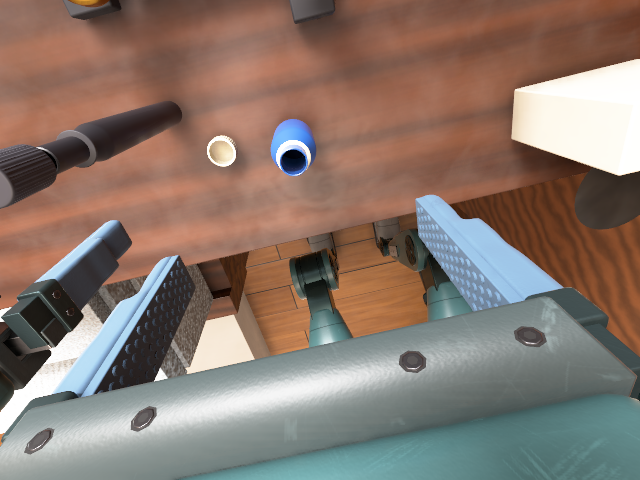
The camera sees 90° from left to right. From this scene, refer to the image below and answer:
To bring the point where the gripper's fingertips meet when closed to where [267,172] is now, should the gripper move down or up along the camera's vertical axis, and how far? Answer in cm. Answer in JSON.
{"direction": "up", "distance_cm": 7.4}

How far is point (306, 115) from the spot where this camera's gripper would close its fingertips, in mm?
206

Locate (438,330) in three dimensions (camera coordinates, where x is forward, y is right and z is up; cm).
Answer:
(6.2, 2.3, -1.7)

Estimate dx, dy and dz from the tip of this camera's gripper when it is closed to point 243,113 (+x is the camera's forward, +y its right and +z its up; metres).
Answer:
(0.159, -0.065, 0.124)

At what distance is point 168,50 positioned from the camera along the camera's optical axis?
282 millimetres

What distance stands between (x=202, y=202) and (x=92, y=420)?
12.21 inches

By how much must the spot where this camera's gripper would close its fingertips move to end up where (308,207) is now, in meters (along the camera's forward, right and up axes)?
(0.210, -0.004, 0.039)

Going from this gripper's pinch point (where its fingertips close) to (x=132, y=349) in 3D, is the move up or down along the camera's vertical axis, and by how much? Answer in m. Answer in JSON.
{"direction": "down", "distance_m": 0.033}

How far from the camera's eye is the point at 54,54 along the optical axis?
0.912ft

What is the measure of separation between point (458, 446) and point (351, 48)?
32.0cm

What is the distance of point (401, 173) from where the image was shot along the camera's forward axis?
0.351 metres

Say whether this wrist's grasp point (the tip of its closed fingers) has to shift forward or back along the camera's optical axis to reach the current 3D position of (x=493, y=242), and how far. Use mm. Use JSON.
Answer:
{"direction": "back", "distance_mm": 49}

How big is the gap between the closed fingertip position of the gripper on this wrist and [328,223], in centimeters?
22.3

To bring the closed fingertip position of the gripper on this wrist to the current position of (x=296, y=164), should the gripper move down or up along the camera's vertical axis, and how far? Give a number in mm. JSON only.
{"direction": "up", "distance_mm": 76}

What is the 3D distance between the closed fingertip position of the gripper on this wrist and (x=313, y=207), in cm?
21.4

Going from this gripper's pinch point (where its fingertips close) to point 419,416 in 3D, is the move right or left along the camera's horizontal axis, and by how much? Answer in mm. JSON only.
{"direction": "right", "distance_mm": 24}

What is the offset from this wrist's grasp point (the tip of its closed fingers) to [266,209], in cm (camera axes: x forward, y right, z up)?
(20.8, -5.1, 3.6)

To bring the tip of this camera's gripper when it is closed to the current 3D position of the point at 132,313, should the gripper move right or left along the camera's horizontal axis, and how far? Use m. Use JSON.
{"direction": "left", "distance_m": 0.057}

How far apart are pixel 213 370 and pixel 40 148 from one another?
0.150 metres

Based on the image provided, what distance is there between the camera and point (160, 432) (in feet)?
0.185
